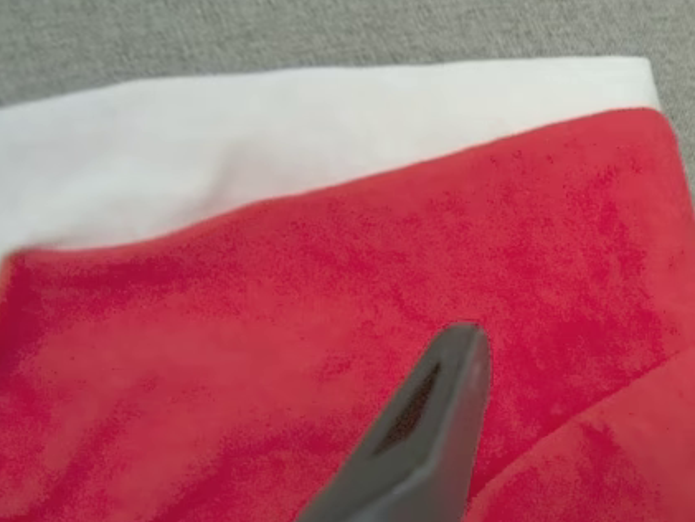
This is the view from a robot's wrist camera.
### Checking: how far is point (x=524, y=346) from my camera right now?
6.2 in

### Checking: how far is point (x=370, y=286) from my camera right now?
6.4 in

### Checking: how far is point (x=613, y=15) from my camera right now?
8.1 in

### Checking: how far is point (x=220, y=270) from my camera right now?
6.5 in

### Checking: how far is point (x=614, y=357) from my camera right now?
6.3 in

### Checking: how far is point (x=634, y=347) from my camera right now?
6.3 in

